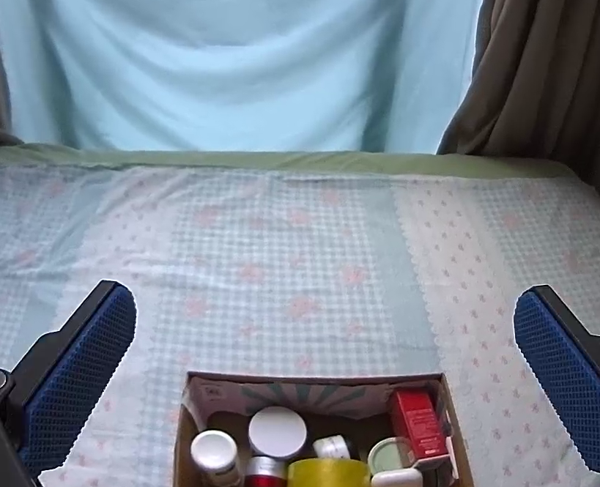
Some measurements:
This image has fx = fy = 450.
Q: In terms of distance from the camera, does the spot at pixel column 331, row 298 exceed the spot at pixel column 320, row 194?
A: No
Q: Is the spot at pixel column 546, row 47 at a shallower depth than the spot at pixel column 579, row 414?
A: No
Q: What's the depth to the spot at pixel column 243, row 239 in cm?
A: 82.3
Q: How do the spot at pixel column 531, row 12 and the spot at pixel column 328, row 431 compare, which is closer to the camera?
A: spot at pixel column 328, row 431
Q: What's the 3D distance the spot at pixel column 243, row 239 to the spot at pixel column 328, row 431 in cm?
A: 38.9
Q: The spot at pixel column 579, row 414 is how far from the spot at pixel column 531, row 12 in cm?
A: 96.7
